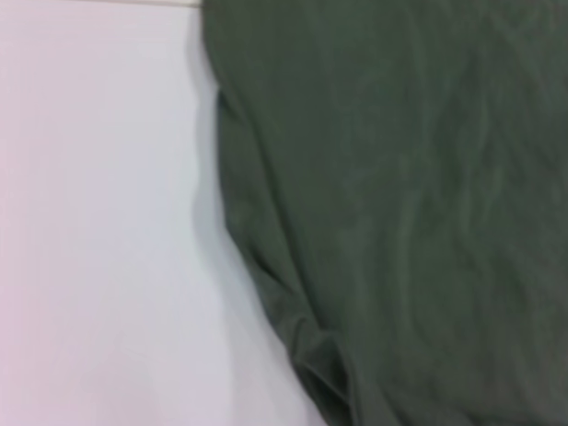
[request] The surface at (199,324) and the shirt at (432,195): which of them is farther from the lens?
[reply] The shirt at (432,195)
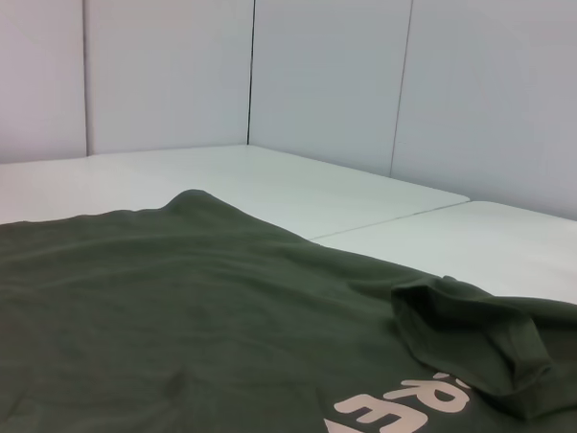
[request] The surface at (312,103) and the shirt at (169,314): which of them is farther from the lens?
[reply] The surface at (312,103)
